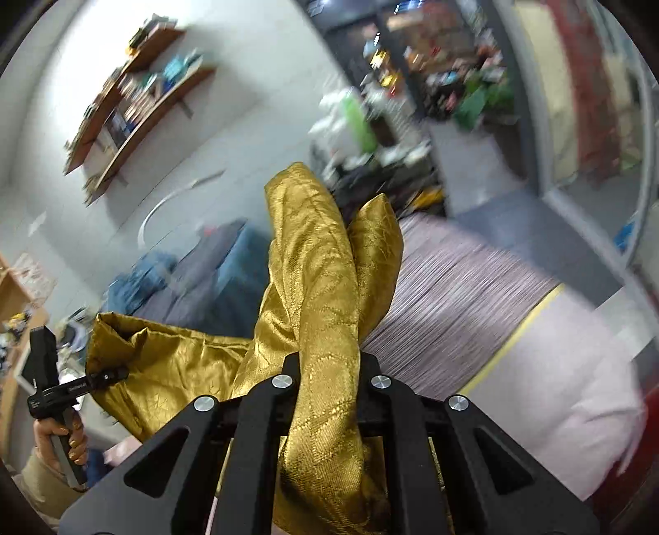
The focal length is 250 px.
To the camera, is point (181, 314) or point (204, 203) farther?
point (204, 203)

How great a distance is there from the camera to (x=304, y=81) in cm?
107.7

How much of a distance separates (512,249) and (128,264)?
2645mm

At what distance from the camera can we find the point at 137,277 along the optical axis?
4.533ft

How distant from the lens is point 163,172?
3.950ft

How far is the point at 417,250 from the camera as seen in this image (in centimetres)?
49.8

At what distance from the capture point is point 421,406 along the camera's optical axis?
0.069m

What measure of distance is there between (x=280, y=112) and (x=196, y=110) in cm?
48.4

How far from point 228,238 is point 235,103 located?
2.442 feet

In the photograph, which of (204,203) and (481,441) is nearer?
(481,441)

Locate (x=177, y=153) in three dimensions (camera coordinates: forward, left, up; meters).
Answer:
(1.164, 0.877, 0.676)

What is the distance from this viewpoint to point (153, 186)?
1235mm

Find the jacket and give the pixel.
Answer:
(325, 288)

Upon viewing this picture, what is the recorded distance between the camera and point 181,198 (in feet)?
4.293

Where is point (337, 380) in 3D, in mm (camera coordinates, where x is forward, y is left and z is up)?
(78, -3, -36)

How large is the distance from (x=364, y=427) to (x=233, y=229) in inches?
51.90

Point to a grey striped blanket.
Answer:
[456, 296]

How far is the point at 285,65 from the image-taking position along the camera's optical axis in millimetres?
1007
